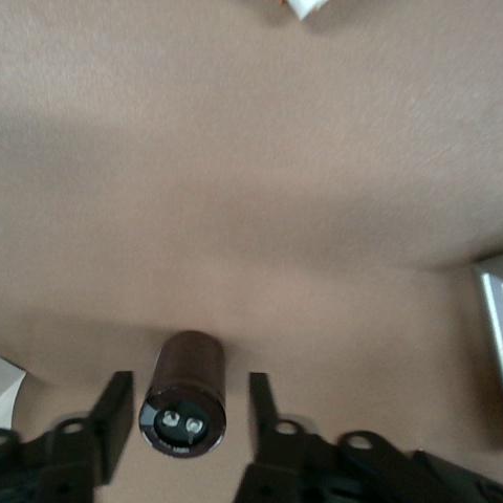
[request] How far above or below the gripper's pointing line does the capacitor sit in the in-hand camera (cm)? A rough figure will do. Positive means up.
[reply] 2
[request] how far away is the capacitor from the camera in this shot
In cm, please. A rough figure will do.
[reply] 13
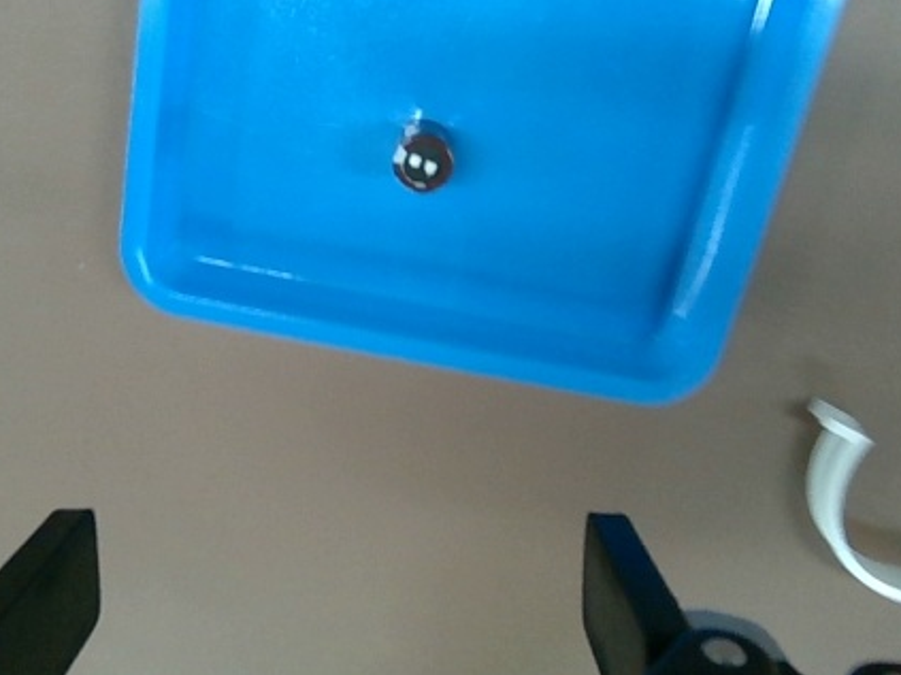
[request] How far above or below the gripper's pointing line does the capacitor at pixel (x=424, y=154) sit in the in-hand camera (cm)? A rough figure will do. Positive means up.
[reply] 9
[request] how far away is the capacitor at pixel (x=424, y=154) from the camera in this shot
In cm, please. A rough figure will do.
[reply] 41
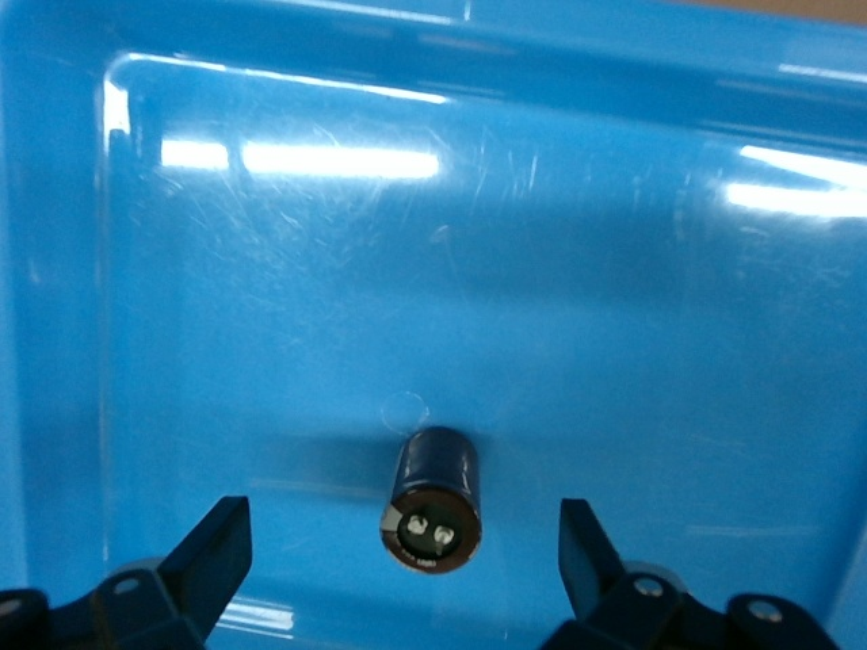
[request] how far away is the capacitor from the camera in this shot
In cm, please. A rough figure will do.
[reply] 15
